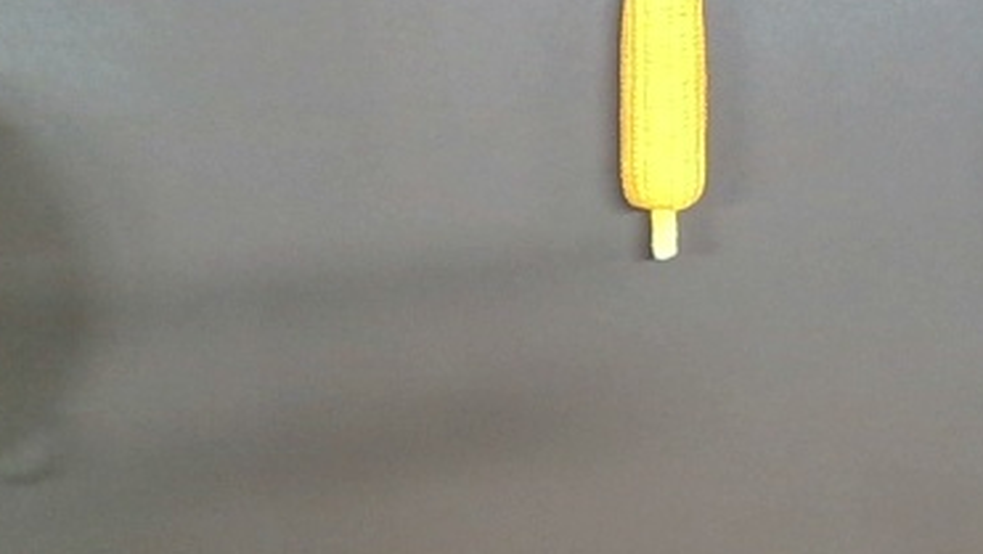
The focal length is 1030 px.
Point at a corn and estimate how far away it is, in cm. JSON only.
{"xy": [663, 70], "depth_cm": 56.2}
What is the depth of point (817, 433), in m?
0.647
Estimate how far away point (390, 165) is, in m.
0.622
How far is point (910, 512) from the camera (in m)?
0.656
